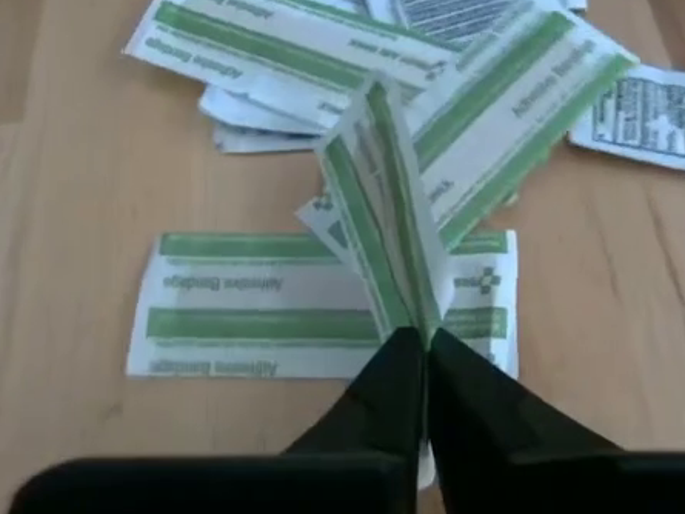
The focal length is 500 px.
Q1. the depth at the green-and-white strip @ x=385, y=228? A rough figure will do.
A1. about 0.12 metres

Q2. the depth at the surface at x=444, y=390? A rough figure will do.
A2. about 0.08 metres

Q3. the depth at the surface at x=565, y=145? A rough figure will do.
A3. about 0.12 metres

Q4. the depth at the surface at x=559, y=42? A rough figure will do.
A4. about 0.13 metres

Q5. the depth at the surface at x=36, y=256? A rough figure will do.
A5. about 0.13 metres

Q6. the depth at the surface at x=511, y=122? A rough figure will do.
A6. about 0.12 metres

